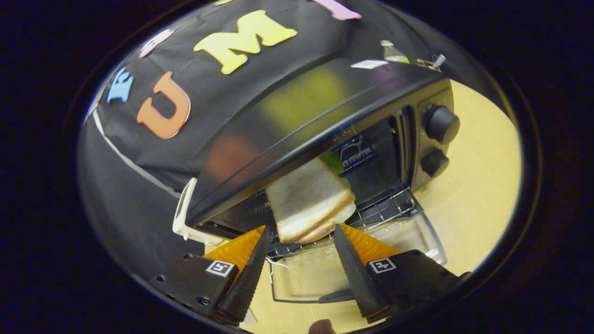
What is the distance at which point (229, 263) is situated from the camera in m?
0.07

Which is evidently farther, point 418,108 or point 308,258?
point 308,258

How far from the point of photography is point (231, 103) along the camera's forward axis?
49.3cm

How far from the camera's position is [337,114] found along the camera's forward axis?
0.275 ft

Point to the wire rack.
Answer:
(390, 206)

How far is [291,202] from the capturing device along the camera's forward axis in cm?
16.5

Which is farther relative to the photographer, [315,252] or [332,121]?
[315,252]

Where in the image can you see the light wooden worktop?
[478, 185]

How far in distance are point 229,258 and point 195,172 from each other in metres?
0.71

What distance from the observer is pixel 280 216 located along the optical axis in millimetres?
162

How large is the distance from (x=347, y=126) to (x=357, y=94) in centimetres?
3.5

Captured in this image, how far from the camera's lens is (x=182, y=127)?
1.557 feet

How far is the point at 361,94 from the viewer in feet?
0.27

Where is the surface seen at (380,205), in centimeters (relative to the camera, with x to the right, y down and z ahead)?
(11.4, 6.0, 18.7)

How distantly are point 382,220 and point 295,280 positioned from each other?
0.19 metres

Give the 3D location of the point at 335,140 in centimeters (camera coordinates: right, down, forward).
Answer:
(2.0, -1.9, 8.3)

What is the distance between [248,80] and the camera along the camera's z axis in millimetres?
456

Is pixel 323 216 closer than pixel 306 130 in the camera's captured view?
No

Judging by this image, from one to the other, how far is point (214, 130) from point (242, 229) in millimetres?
524
